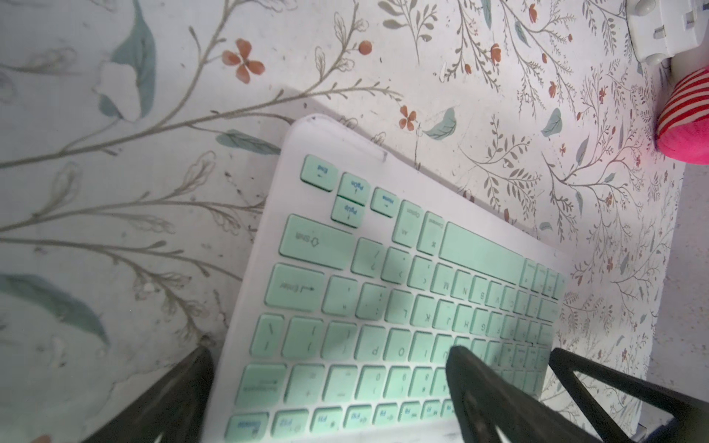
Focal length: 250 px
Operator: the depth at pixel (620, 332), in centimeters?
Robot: 30.2 centimeters
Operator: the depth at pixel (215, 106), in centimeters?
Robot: 8.8 centimeters
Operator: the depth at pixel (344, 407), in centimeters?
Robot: 10.8 centimeters
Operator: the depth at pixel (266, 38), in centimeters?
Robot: 9.4 centimeters
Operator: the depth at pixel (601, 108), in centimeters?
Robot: 22.7 centimeters
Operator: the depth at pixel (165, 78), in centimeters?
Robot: 8.1 centimeters
